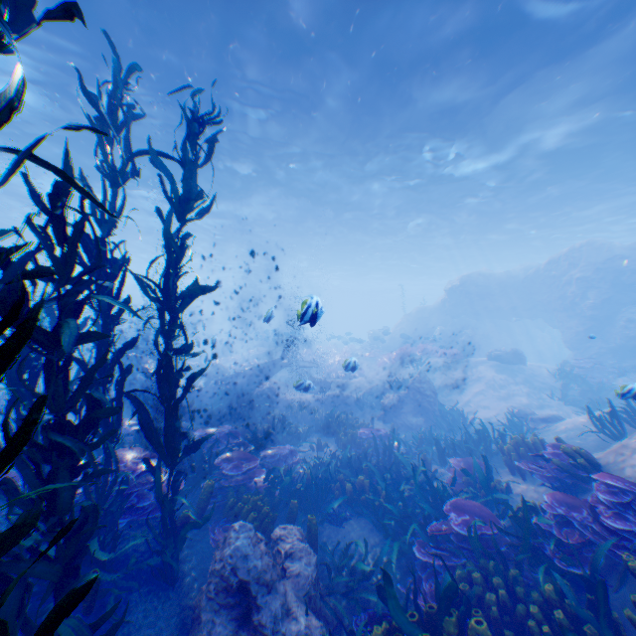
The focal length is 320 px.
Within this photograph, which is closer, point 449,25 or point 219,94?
point 449,25

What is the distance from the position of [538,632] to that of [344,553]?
9.44 feet

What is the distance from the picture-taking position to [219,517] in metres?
6.30

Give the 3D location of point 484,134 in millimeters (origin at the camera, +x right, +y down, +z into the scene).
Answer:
(7308, -8049, 13961)

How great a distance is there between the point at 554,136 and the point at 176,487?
1889 cm

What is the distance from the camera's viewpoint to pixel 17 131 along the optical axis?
13.8m

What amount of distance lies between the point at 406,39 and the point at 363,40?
1.28 metres

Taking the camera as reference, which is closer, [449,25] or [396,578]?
[396,578]

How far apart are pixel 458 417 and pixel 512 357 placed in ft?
25.6

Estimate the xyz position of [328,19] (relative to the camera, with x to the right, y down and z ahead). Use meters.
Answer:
(0.29, -8.19, 8.72)

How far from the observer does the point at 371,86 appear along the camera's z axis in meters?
11.2

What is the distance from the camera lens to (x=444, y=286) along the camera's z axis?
90.6ft

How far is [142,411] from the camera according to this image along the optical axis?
4289 mm

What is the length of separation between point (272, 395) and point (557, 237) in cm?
3088

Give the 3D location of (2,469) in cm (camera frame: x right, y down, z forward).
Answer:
(-122, 59, 123)

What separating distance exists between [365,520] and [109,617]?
544 centimetres

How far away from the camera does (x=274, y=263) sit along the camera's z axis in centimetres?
4316

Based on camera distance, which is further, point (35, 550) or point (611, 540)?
point (611, 540)

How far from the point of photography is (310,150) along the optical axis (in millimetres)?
15250

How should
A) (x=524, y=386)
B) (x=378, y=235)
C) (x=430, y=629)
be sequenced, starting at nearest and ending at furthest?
(x=430, y=629), (x=524, y=386), (x=378, y=235)

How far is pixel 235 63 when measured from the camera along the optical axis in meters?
10.2

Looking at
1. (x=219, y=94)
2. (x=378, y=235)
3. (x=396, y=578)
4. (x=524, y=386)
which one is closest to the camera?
(x=396, y=578)

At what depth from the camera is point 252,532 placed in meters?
4.45
